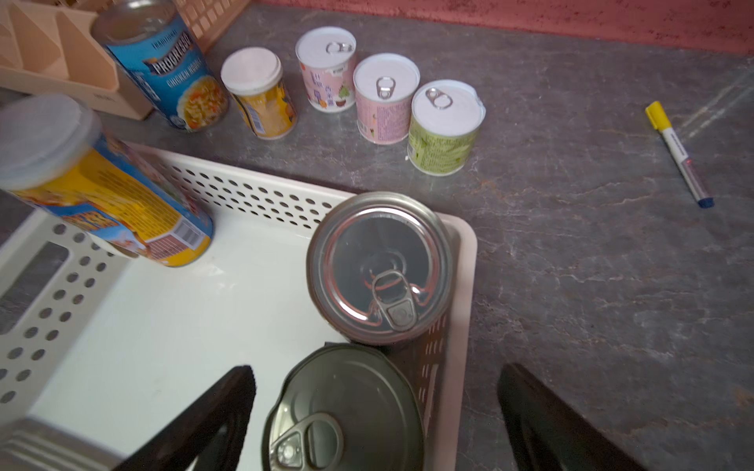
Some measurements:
Prompt: How far must the jaws travel forward to reach the level of the yellow can at [252, 69]?
Response: 27.3 cm

Prompt: Work out how the tool tip must move in its own frame to touch the silver-topped can at [386, 75].
Response: 1.3 cm right, 10.1 cm up and 28.0 cm forward

Prompt: Say whether the yellow can at [252, 69] is left of the gripper. (Y/N)
Response: Y

